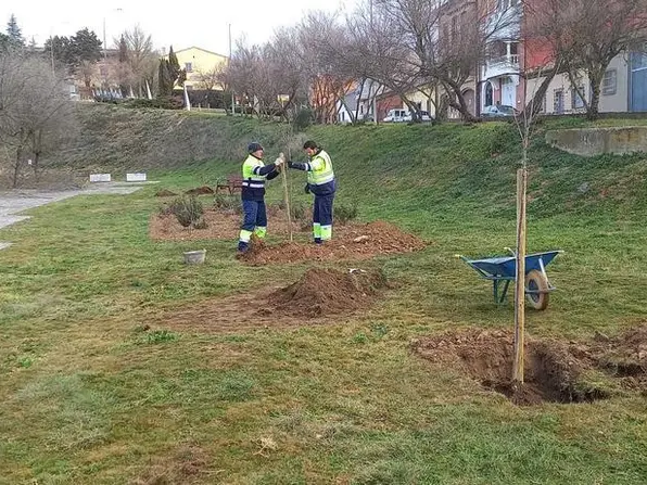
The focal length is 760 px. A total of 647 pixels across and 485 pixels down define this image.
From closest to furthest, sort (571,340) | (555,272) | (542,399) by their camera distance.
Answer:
(542,399), (571,340), (555,272)

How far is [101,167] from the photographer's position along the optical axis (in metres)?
49.4

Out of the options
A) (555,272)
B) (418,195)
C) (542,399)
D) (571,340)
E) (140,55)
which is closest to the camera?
(542,399)

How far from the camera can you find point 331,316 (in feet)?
23.3

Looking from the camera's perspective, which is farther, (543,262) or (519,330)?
(543,262)

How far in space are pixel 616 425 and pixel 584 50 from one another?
56.9 feet

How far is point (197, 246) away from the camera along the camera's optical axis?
1239 cm

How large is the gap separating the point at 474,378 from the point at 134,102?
60.9 m

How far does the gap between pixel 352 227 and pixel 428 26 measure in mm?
12923

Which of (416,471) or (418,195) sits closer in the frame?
(416,471)

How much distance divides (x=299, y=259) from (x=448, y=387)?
569 centimetres

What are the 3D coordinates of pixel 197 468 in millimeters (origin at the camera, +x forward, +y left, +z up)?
(3863, 640, -1143)

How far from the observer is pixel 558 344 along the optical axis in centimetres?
579

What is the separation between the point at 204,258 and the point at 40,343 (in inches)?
168

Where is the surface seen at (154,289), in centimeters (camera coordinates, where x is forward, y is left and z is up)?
(900, 199, -55)

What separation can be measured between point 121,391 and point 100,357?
103 centimetres

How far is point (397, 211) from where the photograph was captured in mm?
18073

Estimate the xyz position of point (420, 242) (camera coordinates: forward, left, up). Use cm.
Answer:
(1184, -151, 0)

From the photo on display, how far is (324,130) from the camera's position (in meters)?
36.0

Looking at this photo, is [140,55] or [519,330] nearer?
[519,330]

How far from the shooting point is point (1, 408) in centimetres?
494

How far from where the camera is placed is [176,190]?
28.8 metres

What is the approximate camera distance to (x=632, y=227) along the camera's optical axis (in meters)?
12.5
